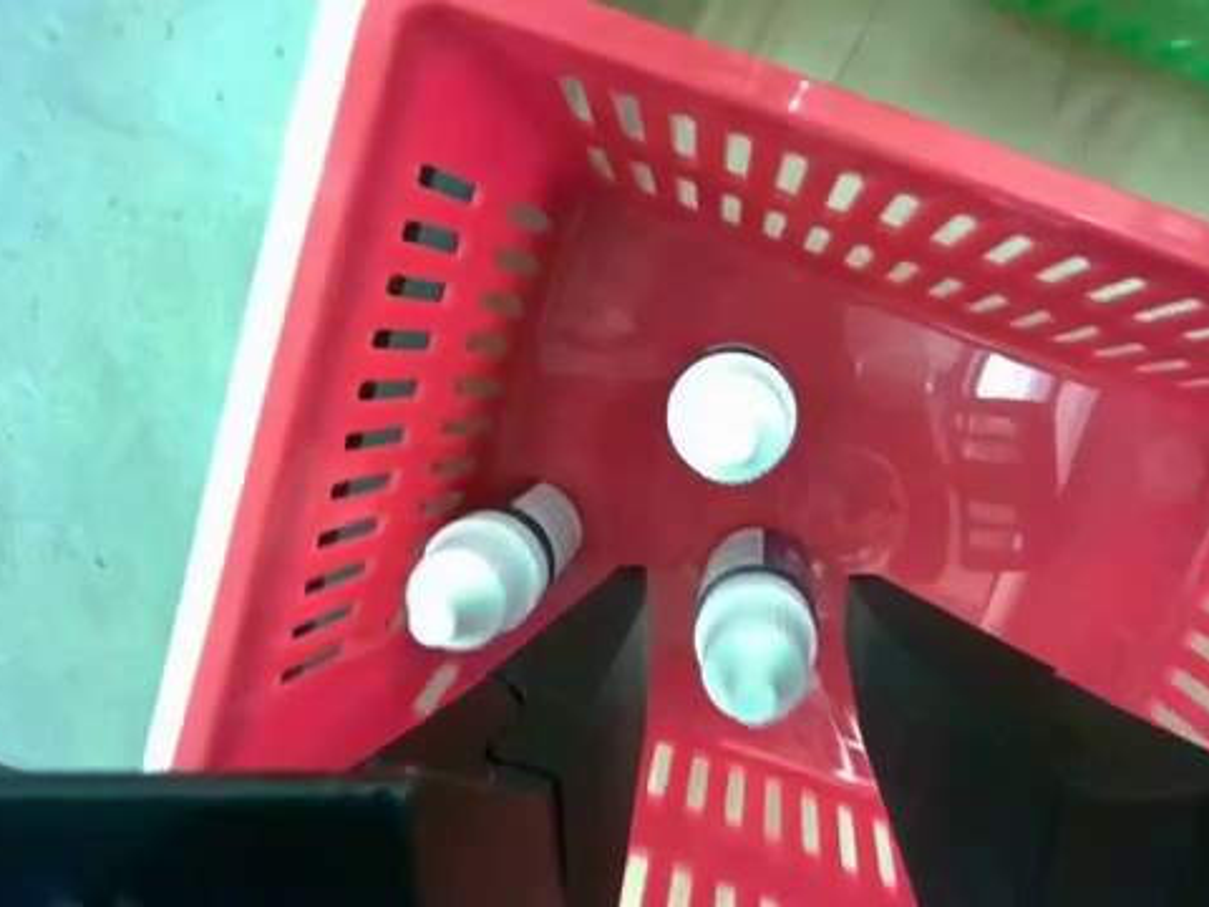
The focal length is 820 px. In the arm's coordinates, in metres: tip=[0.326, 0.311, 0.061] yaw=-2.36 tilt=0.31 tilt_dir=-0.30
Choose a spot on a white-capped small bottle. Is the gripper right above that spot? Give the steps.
White-capped small bottle: at (497, 555)
Where the gripper would land: (752, 592)
Gap right in the image ≈ -0.035 m
Gap up in the image ≈ 0.006 m
Image right, in the arm's axes = (cos(yaw), sin(yaw)) = (cos(-2.36), sin(-2.36)) = (-0.710, -0.704)
Image up, in the arm's axes = (-sin(yaw), cos(yaw)) = (0.704, -0.710)
Move = gap right × image right + gap up × image up = -0.035 × (-0.710, -0.704) + 0.006 × (0.704, -0.710) = (0.029, 0.020) m
Target = tip + move = (0.326, 0.311) + (0.029, 0.020) = (0.355, 0.331) m
Distance to move = √(0.029² + 0.020²) = 0.035 m
Lined up (within 0.02 m)? 0.035 ≥ 0.02, so no
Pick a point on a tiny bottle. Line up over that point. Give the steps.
Tiny bottle: at (731, 401)
Where the gripper would land: (752, 592)
Gap right in the image ≈ -0.002 m
Gap up in the image ≈ 0.027 m
Image right, in the arm's axes = (cos(yaw), sin(yaw)) = (cos(-2.36), sin(-2.36)) = (-0.710, -0.704)
Image up, in the arm's axes = (-sin(yaw), cos(yaw)) = (0.704, -0.710)
Move = gap right × image right + gap up × image up = -0.002 × (-0.710, -0.704) + 0.027 × (0.704, -0.710) = (0.020, -0.018) m
Target = tip + move = (0.326, 0.311) + (0.020, -0.018) = (0.346, 0.293) m
Distance to move = √(0.020² + (-0.018)²) = 0.027 m
Lined up to begin with (within 0.02 m)? 0.027 ≥ 0.02, so no
